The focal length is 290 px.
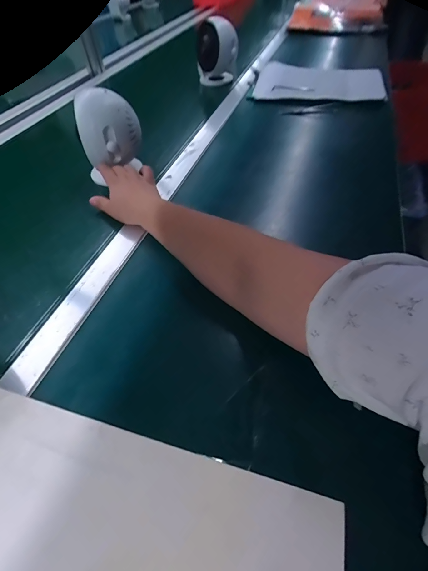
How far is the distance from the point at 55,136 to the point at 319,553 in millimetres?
883

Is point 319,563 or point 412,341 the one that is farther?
point 319,563

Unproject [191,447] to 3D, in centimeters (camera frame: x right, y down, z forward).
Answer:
(-1.9, 13.8, 24.4)

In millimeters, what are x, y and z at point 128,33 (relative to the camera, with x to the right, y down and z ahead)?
(-405, -1189, 1350)

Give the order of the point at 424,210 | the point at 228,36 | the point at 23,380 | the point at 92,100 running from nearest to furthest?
the point at 23,380
the point at 92,100
the point at 228,36
the point at 424,210

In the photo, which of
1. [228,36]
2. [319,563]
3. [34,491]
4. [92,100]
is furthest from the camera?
[228,36]

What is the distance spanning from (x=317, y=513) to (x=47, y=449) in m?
0.227

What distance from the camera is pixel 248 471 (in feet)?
0.764

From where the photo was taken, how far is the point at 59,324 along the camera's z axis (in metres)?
0.327

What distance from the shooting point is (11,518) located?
22.0cm

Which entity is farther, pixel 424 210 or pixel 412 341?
pixel 424 210

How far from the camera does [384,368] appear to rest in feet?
0.559

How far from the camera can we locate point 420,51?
1337 millimetres

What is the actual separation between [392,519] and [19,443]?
0.304 m

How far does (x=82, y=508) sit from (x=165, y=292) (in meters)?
0.199

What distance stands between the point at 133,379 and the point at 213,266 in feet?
0.453

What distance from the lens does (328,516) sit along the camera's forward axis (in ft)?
0.697

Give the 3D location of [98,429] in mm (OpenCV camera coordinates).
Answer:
(-104, 129, 256)

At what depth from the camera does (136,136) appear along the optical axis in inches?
18.06

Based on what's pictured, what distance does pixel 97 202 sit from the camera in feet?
1.428

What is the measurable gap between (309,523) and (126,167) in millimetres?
478

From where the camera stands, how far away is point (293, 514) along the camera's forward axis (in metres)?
0.216

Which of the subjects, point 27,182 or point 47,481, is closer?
point 47,481
